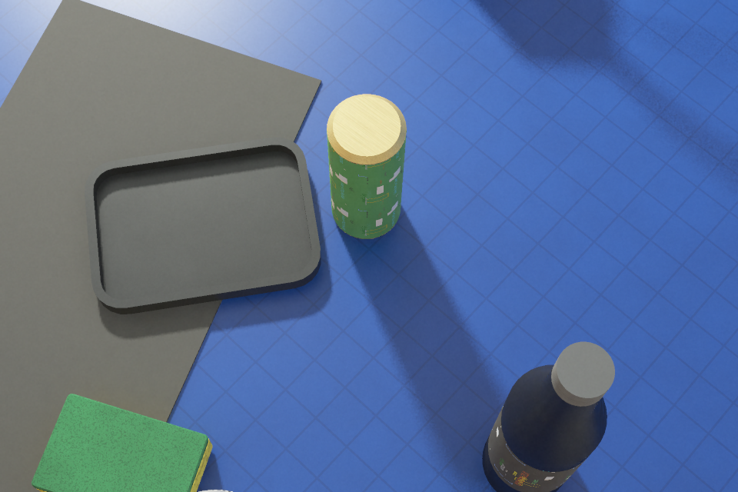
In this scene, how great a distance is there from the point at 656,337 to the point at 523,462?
20.2 cm

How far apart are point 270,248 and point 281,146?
8.3 cm

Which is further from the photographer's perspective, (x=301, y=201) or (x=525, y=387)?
(x=301, y=201)

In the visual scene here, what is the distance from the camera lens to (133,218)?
84.5cm

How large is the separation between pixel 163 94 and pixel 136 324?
0.194 m

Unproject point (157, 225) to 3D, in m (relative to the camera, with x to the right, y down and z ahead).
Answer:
(-0.161, -0.016, 0.843)

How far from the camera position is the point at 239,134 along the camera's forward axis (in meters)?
0.877

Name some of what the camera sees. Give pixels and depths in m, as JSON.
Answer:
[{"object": "can", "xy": [366, 164], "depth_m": 0.725}, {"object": "tray", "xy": [201, 225], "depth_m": 0.843}]

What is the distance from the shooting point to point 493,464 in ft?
2.404

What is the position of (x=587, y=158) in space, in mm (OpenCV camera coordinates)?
(172, -69, 873)

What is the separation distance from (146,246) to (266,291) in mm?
99

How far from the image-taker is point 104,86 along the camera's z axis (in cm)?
89.3

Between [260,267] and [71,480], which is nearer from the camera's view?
[71,480]

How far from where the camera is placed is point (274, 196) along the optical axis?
853 mm

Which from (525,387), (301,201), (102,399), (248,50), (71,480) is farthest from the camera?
(248,50)

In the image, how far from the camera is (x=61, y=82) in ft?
2.932

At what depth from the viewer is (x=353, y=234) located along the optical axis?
83.7cm

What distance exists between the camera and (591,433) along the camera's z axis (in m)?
0.629
